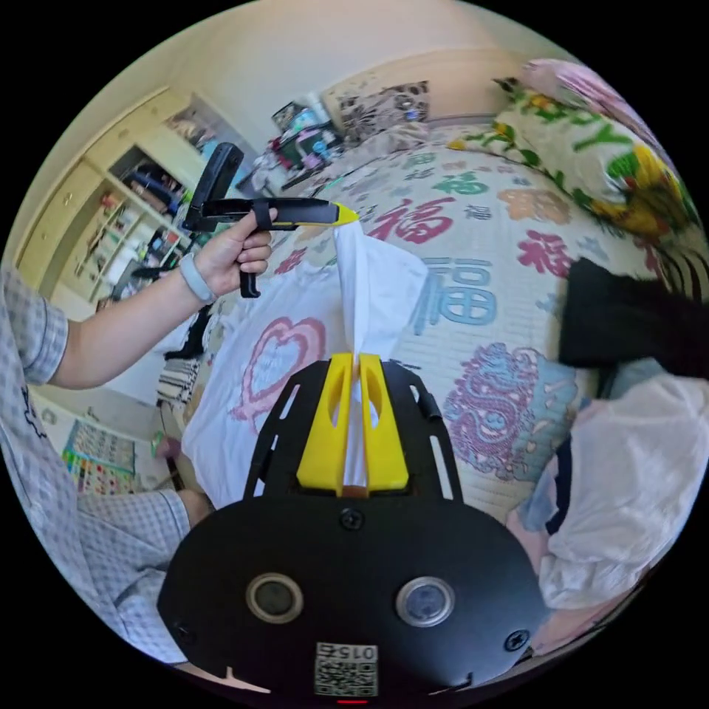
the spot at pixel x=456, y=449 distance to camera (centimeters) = 20.1
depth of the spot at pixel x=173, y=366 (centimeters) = 62.8
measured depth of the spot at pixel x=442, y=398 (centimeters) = 23.0
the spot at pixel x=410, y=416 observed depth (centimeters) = 8.0
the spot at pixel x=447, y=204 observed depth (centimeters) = 35.9
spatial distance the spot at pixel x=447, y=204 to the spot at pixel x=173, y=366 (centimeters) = 102.4
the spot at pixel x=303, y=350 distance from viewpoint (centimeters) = 36.8
